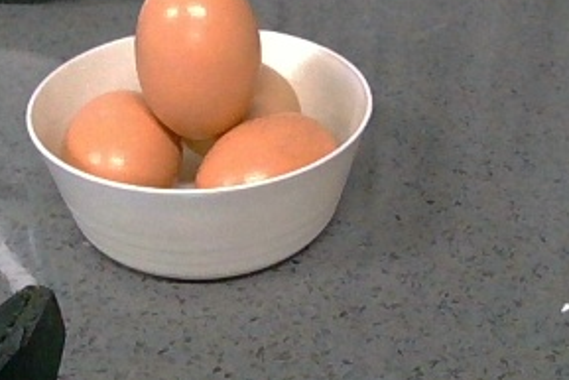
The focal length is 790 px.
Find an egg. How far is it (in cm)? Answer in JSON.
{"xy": [197, 46], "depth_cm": 25.4}
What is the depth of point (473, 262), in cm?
27.0
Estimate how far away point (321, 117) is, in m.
0.305
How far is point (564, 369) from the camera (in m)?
0.230
